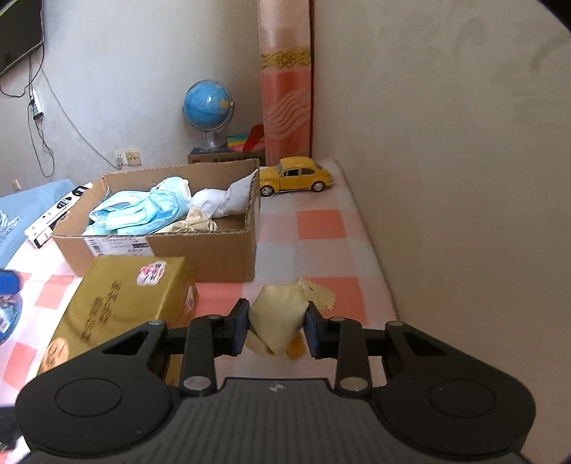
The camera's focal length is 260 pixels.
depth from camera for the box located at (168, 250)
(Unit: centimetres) 21.9 centimetres.
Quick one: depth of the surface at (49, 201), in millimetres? 638 millimetres.
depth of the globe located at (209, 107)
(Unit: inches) 35.0 inches.
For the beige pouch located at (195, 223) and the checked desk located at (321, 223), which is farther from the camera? The checked desk.
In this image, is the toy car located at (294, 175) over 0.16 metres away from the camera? Yes.
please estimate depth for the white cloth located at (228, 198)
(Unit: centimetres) 29.4 centimetres.
